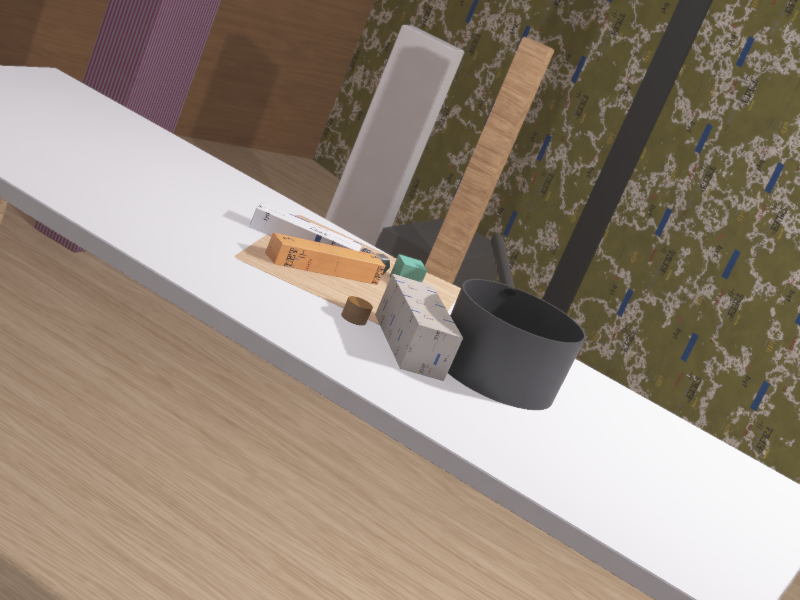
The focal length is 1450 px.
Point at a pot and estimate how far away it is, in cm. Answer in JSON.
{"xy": [510, 350], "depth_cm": 207.2}
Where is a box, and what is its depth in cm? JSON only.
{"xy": [296, 227], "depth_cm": 238.5}
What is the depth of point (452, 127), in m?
5.956
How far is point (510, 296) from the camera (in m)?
2.250
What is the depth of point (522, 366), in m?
2.080
